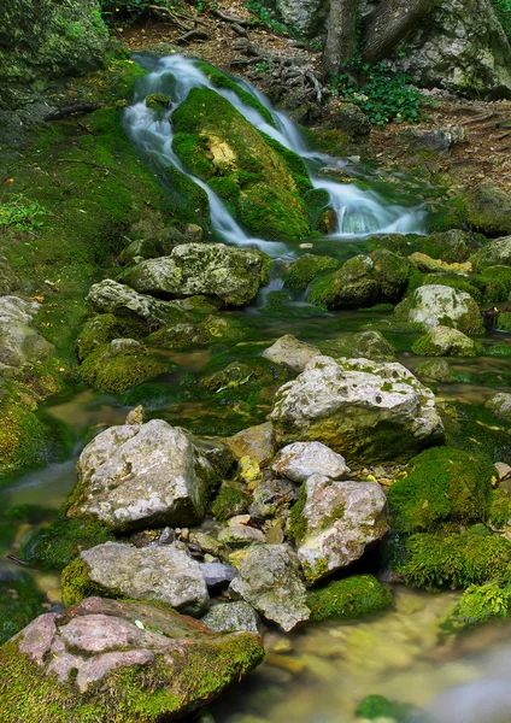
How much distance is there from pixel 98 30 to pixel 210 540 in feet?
40.7

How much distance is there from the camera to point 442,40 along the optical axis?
61.1 ft

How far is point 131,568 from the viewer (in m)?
3.16

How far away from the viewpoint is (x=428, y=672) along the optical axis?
2.83 m

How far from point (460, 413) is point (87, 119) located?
354 inches

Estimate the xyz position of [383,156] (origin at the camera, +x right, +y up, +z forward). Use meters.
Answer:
(3.37, 5.40, 15.85)

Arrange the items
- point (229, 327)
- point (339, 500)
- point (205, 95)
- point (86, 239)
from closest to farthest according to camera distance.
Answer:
point (339, 500) → point (229, 327) → point (86, 239) → point (205, 95)

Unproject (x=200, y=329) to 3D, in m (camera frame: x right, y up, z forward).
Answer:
(-0.63, 0.37, 6.97)

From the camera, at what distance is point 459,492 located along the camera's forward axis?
12.7 ft

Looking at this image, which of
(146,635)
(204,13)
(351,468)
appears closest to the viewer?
(146,635)

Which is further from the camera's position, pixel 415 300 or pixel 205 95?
pixel 205 95

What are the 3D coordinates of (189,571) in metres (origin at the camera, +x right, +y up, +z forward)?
(-0.35, -1.11, 3.18)

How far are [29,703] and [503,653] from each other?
2144 millimetres

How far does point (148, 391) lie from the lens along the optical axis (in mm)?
5645

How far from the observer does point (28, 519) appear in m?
3.93

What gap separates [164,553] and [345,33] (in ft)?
58.5

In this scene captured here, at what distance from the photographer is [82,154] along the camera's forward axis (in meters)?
10.0

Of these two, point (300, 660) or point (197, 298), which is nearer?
point (300, 660)

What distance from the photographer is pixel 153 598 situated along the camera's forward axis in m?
3.03

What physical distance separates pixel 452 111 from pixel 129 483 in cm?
1699

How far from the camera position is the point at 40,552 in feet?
11.9

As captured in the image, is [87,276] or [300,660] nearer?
[300,660]

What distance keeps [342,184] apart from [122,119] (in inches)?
197
